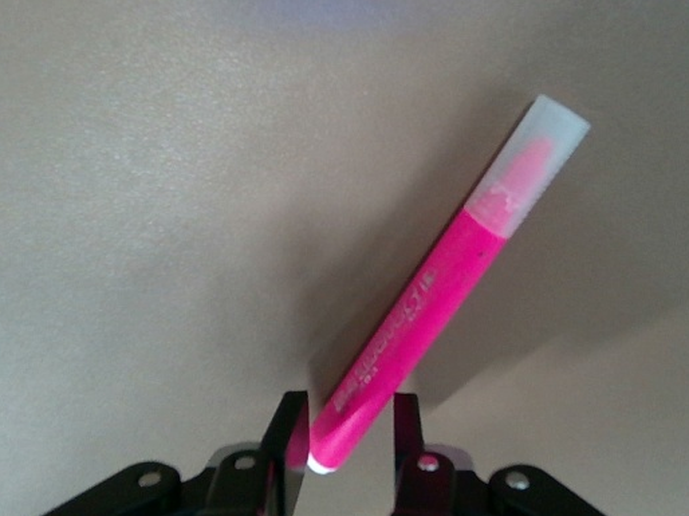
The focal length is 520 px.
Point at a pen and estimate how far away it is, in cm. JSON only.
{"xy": [452, 288], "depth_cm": 14.7}
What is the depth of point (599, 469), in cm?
18.6
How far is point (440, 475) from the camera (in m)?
0.114
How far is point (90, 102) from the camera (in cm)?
13.5
